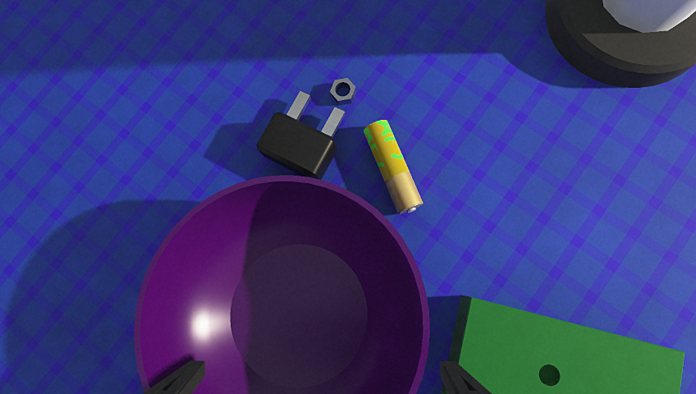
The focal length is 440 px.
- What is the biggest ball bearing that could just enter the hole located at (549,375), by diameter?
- 0.9 cm.
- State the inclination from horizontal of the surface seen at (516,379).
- 0 degrees.
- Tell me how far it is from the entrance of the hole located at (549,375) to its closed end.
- 0.5 cm.
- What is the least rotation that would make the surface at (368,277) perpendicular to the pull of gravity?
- 36 degrees.
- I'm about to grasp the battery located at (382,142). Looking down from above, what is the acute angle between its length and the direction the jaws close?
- 69 degrees.
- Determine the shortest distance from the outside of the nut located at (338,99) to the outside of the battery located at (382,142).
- 2.0 cm.
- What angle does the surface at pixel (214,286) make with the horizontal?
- 42 degrees.
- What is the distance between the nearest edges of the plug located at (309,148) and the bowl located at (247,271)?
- 1.4 cm.
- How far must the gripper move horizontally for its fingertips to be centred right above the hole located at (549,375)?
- 9.4 cm.
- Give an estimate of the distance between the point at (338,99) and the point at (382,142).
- 3.8 cm.
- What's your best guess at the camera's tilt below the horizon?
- 78 degrees.
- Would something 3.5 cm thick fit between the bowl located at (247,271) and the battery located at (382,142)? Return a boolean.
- False
